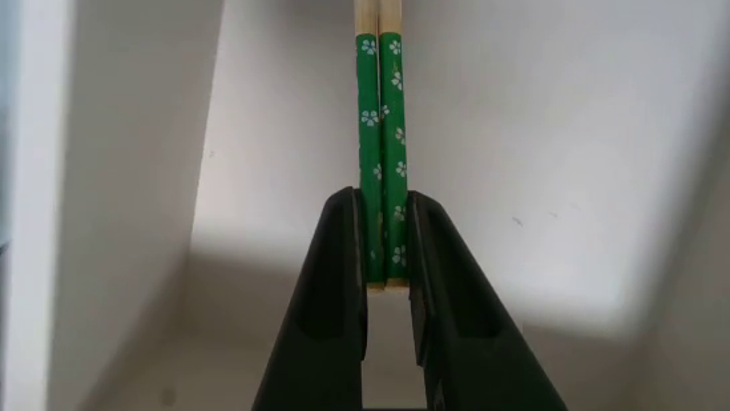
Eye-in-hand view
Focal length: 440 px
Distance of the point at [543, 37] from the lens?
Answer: 277 mm, roughly.
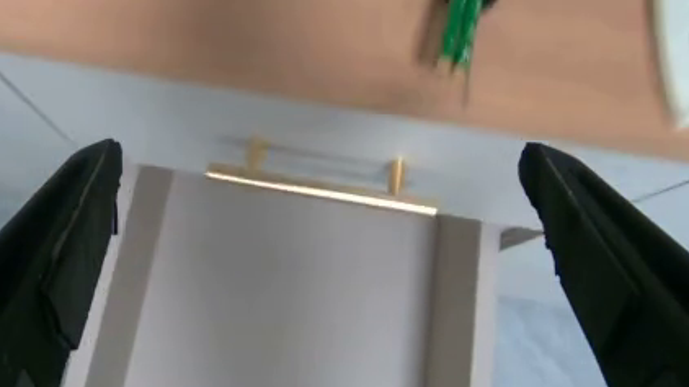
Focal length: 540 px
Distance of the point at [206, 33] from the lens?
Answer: 246 mm, roughly.
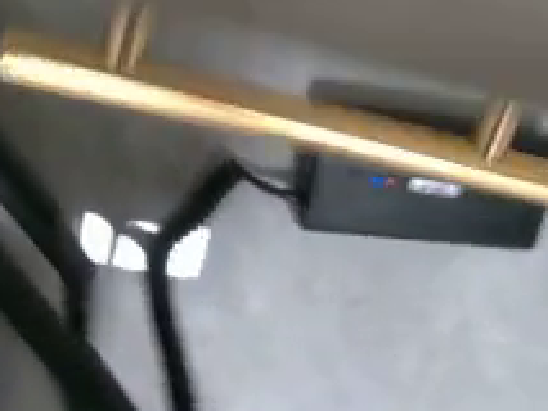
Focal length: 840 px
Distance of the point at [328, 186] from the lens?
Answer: 668 mm, roughly.
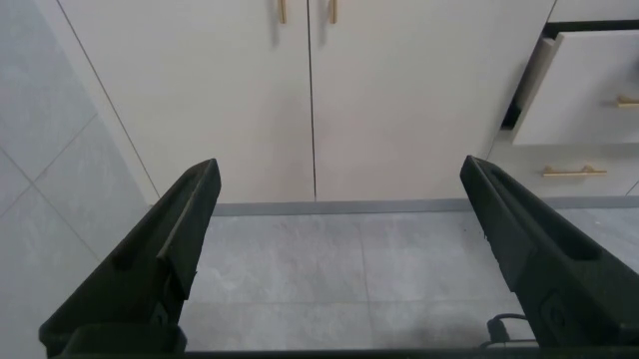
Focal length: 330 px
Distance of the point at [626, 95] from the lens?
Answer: 602 mm, roughly.
